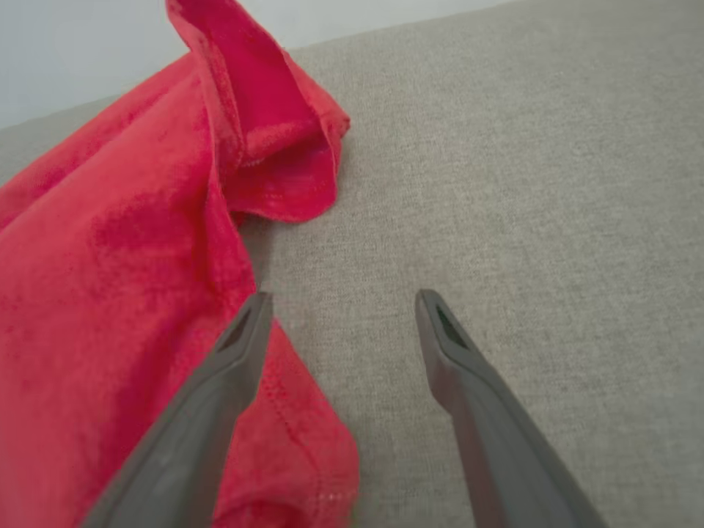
What's the camera depth reading for the point at column 172, row 138, in cm? Number only.
Answer: 15.7
depth of the point at column 377, row 222
Answer in cm. Number only.
Answer: 16.8
Depth-wise, the point at column 438, row 504 or the point at column 633, row 292: which comes first?
Answer: point at column 438, row 504
What's the depth of the point at column 548, row 333 in this frame, in cm? Number only.
Answer: 12.7
The point at column 603, row 138 is how far from the camera, in cm? Number only.
Answer: 17.3
Distance from the point at column 633, row 292 to the point at column 377, row 222, in cm? Number only.
Answer: 10.6
